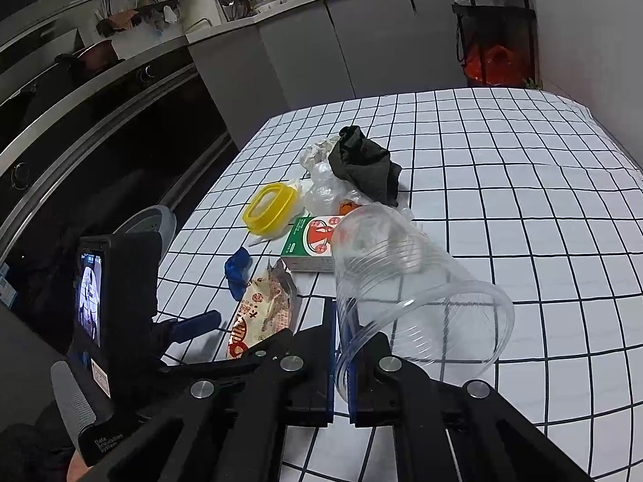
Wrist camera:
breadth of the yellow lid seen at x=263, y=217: 67 millimeters
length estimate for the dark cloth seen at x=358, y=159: 76 millimeters
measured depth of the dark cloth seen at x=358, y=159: 284 millimeters
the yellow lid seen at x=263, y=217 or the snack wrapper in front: The snack wrapper
